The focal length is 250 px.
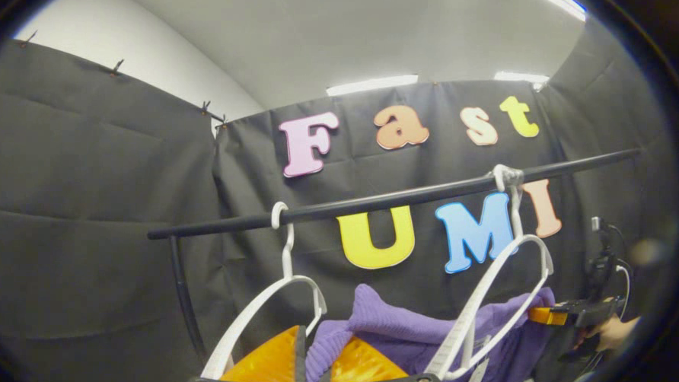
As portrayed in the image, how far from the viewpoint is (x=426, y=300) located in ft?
2.411

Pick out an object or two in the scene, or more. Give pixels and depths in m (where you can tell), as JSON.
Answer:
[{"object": "white hanger", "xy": [496, 281]}, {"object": "purple knit garment", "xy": [405, 323]}, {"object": "upright post", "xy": [184, 296]}, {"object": "black rail", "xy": [390, 201], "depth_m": 0.240}]

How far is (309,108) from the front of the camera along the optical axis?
112.5 centimetres

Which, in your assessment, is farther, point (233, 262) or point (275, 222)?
point (233, 262)

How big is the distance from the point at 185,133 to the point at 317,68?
208.7 centimetres

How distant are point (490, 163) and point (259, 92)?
2926mm

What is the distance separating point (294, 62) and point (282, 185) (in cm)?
216.2

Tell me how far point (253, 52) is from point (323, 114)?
1836 mm

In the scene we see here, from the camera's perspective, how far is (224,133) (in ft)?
3.816

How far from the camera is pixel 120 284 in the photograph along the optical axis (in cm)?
45.5

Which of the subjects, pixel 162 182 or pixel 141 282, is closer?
pixel 141 282

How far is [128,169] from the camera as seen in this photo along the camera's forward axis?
607mm

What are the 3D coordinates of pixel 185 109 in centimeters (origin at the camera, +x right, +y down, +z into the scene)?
(-76.2, -48.7, 98.8)

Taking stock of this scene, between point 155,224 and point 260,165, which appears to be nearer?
point 155,224

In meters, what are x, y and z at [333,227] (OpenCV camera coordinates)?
(-0.020, 0.151, 0.888)

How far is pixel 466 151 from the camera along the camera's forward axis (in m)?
0.921

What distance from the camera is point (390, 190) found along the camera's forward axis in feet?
2.975

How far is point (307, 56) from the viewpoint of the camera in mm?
2304
